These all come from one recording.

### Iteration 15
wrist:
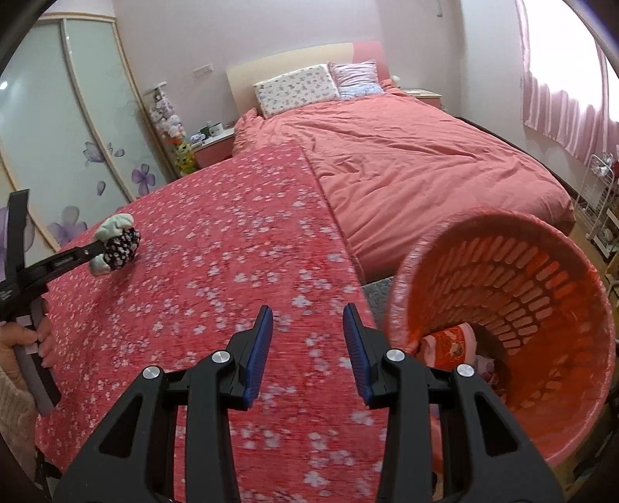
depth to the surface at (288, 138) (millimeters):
1204
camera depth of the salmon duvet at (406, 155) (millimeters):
836

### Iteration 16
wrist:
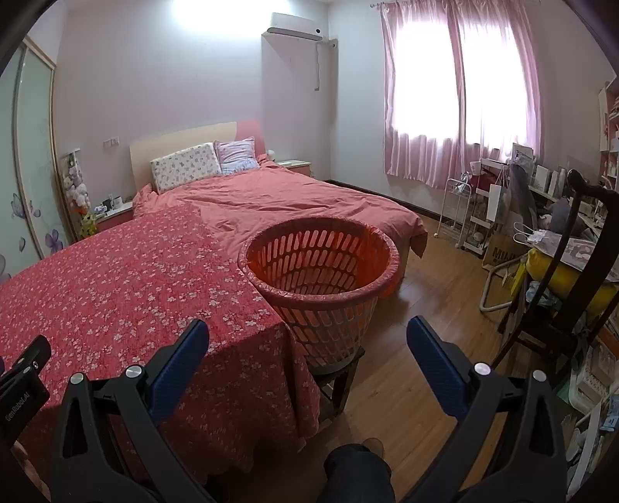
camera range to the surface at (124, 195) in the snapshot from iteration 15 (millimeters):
1313
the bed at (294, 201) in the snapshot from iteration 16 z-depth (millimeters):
1356
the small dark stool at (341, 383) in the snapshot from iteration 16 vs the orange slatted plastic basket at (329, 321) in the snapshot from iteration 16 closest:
orange slatted plastic basket
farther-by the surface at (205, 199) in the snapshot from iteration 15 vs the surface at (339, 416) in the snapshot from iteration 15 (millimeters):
226
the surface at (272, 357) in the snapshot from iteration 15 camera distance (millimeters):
151
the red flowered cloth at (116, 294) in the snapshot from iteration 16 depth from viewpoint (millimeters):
276
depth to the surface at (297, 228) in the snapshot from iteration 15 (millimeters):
241
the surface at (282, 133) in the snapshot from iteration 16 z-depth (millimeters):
2663
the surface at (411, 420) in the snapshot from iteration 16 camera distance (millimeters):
686
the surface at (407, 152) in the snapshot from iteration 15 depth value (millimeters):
863
